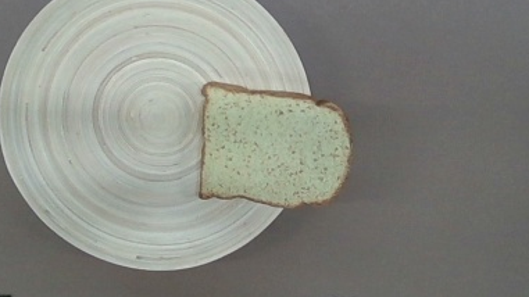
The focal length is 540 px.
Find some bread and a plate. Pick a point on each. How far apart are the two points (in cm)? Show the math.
Bread: at (278, 150), depth ≈ 50.5 cm
Plate: at (108, 70), depth ≈ 52.7 cm
Difference in the image plane ≈ 18.0 cm
Depth difference = 52.7 − 50.5 = 2.2 cm
Total distance = √(difference in the image plane² + depth difference²) = √(18.0² + 2.2²) = 18.1 cm
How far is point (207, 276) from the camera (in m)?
0.587
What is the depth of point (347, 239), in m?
0.580
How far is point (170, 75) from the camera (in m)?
0.532
